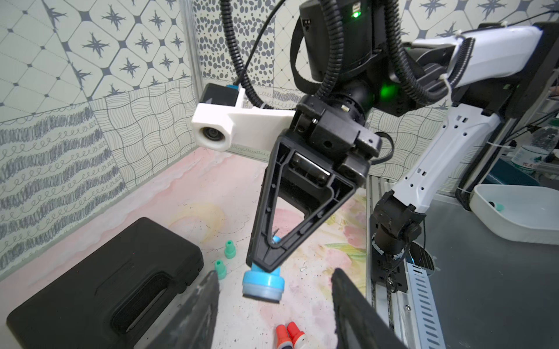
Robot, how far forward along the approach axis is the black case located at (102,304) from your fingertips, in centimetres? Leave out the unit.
12.8
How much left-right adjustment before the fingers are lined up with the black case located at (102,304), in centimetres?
left 28.0
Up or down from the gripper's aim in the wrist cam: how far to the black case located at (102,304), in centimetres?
down 23.7
